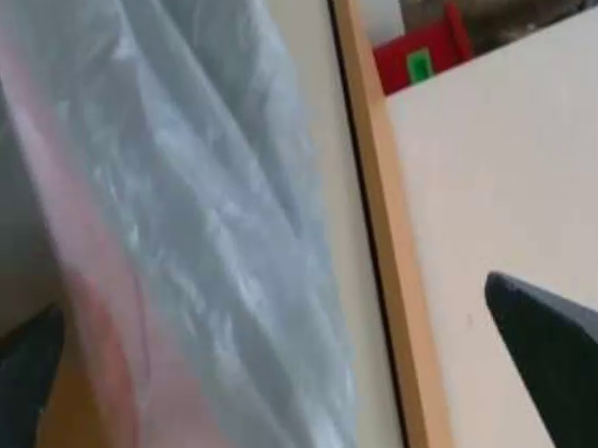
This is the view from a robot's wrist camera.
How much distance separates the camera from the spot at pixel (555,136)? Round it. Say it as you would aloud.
seventy-three centimetres
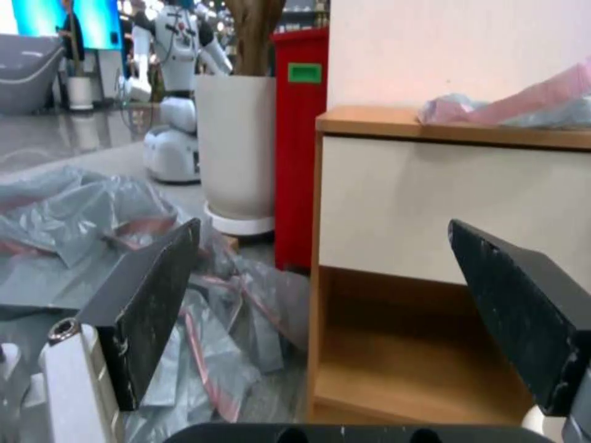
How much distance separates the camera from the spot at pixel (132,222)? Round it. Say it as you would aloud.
sixty-three centimetres
